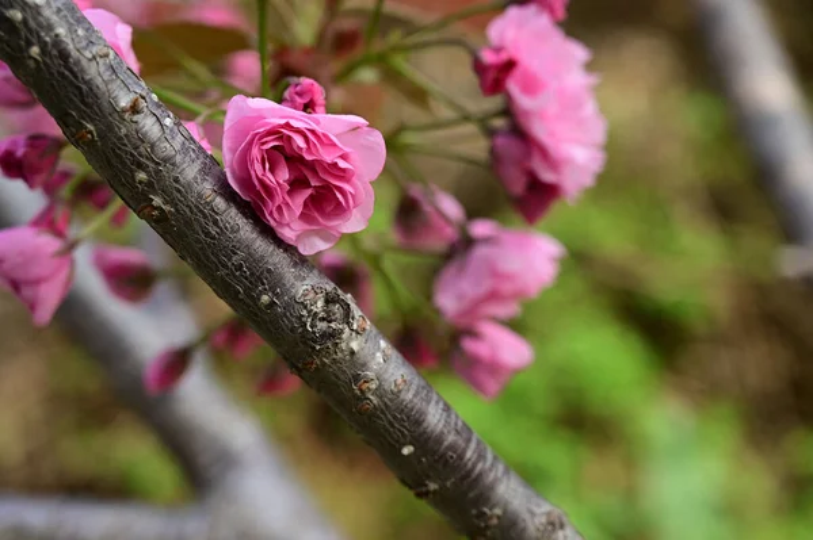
(1) The magenta blossom at <302, 169> width? [metres] Leave out the unit.
Solution: 0.039
(2) Before I do anything, I need to know how wide the knot on branch at <325, 314> is. [metres] Leave out the unit.
Solution: 0.011
(3) How much is the distance from the knot on branch at <325, 314> to the magenta blossom at <302, 169>? [metres] Leave out the unit.
Solution: 0.033
